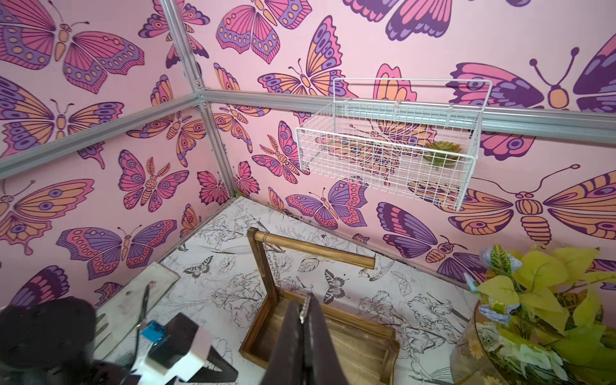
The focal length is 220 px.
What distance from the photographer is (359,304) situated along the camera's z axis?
1.768 ft

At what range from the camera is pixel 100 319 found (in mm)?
567

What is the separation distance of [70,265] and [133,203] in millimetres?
200

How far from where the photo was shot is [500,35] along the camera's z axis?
1.061 feet

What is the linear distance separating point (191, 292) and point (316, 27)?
2.304ft

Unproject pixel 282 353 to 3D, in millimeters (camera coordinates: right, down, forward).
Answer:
(-6, 47, 66)

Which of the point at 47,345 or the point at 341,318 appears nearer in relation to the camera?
the point at 47,345

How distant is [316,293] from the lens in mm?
571

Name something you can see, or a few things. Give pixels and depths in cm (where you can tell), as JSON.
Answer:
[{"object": "looped chain", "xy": [270, 263]}, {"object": "jewelry display stand", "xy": [316, 248], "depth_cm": 37.2}]

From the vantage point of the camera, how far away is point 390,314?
0.514 metres

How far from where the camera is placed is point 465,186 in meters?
0.276

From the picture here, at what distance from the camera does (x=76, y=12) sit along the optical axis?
1.608 feet

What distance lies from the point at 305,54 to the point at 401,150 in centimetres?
29.9

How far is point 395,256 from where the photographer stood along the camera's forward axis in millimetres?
647

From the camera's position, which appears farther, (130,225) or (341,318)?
(130,225)

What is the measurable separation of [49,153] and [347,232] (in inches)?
30.99

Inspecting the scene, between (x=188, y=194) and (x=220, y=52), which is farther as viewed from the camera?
(x=188, y=194)

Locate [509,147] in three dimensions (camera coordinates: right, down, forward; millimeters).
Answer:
(368, -68, 385)
